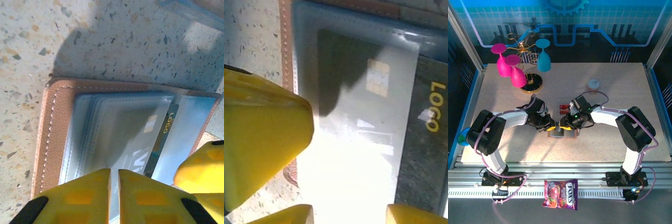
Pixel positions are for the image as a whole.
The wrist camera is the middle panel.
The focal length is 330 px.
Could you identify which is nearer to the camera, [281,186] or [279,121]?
[279,121]

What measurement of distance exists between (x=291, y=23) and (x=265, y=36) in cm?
2.8

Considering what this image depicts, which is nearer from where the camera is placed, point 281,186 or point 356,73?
point 356,73

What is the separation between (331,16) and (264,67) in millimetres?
67

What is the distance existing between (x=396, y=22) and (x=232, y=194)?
7.3cm

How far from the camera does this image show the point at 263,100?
0.11 m

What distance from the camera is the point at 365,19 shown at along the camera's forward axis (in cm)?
10.8

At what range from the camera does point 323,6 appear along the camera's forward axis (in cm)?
12.2

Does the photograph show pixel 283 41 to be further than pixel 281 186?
No

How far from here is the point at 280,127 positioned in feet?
0.36

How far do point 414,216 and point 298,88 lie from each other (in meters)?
0.09

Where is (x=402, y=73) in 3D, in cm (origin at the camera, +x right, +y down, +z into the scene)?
(2.1, -1.2, 10.3)

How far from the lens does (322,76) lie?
5.27 inches

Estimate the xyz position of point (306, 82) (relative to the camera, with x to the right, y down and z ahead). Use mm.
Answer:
(-12, -13, 143)

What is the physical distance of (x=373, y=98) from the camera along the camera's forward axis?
11.6 centimetres

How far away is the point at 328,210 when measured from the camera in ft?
0.56

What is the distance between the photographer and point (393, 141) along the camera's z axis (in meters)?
0.12
